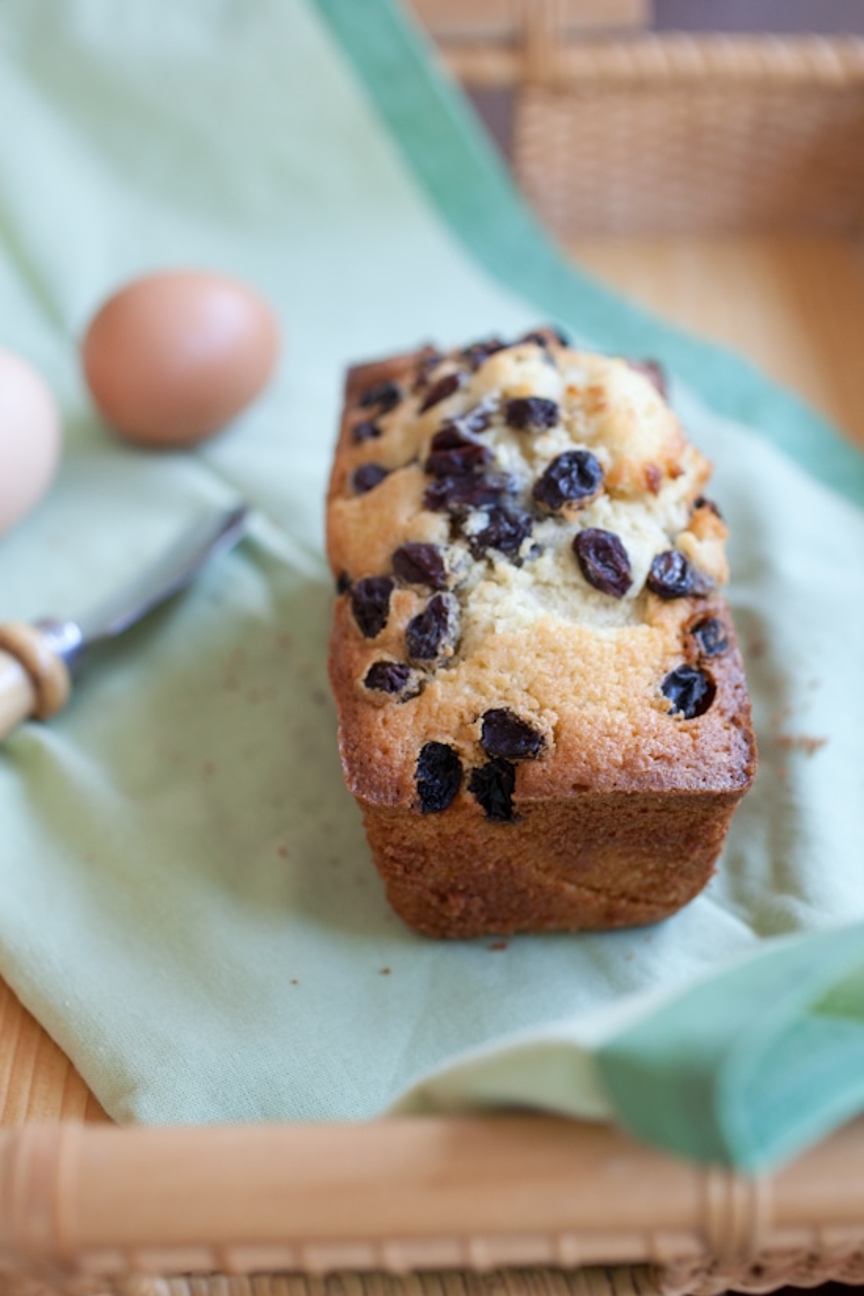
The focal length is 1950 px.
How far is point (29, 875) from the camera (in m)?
0.439
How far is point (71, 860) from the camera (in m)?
0.443
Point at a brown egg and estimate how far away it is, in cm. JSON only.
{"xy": [178, 355], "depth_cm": 51.7}
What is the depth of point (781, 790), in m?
0.447
